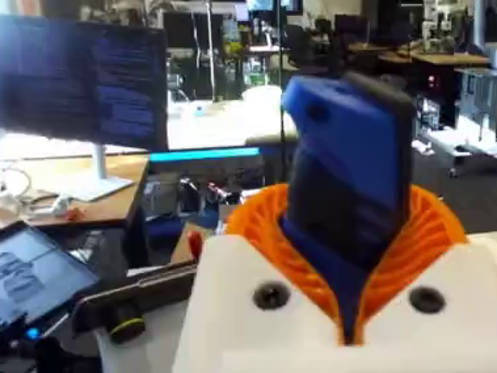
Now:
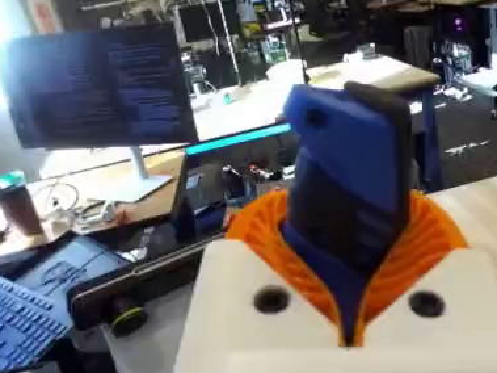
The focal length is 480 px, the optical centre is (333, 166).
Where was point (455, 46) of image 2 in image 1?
[426, 102]
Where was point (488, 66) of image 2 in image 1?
[453, 126]
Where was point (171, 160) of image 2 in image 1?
[133, 164]
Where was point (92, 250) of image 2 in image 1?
[42, 244]
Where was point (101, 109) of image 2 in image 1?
[74, 102]
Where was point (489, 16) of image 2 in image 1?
[462, 80]
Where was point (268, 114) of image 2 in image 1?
[237, 136]
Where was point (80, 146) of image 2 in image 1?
[42, 134]
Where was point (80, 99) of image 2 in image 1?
[54, 87]
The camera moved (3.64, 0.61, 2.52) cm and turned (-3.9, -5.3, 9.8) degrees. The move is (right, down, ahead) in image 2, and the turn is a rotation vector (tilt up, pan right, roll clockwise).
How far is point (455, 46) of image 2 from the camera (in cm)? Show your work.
Same point in image 1: (426, 102)
Lens distortion: small
With the camera's turn undone = (426, 102) rotated by (3.9, 5.3, -9.8) degrees = (459, 47)
Parallax in x = 459 - 455 = 4 px, too small to triangulate
Depth by eye ~ 480.6 cm
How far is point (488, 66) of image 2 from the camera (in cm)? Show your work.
Same point in image 1: (453, 126)
Lens distortion: small
With the camera's turn undone = (453, 126) rotated by (3.9, 5.3, -9.8) degrees = (491, 67)
Parallax in x = 491 - 488 = 3 px, too small to triangulate
Depth by eye ~ 469.3 cm
